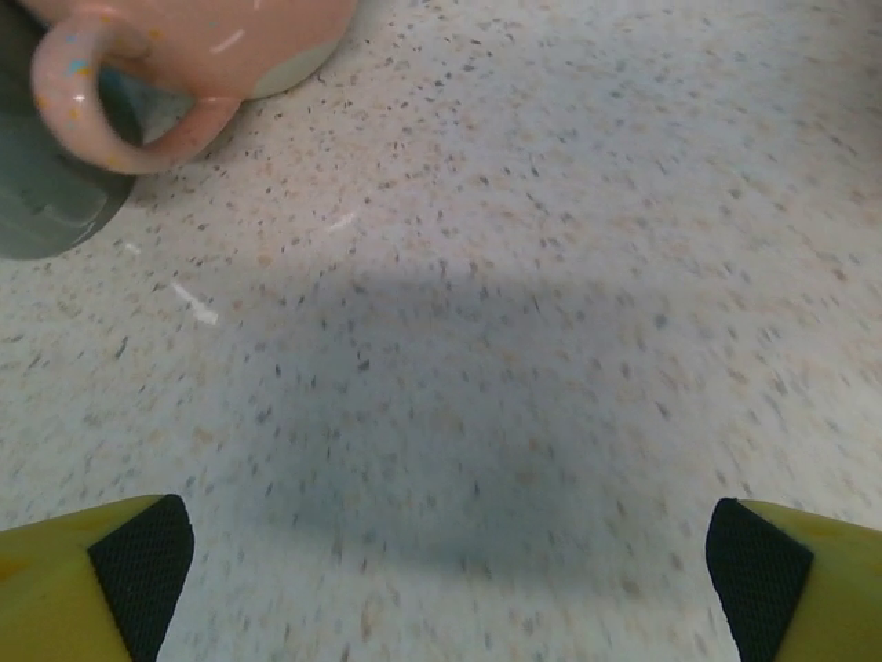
Looking down the gripper's axis, the fingertips are behind the grey cup near (42, 207) by four inches.
The distance separating the pink cup near (193, 55) from the fingertips is six inches.
Judging by the wrist camera, the tool tip reaches alignment with the grey cup near (42, 207) by moving up.
With respect to the gripper tips, the lateral displacement of the grey cup near (42, 207) is five inches left.
